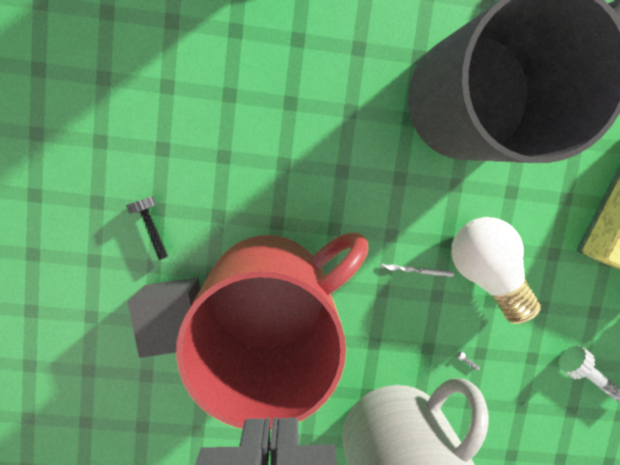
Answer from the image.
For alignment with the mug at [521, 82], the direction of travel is right.
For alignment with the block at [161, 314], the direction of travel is left.
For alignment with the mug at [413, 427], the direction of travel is right.
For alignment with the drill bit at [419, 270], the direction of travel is right.
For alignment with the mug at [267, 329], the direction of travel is left.
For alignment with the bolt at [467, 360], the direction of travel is right.
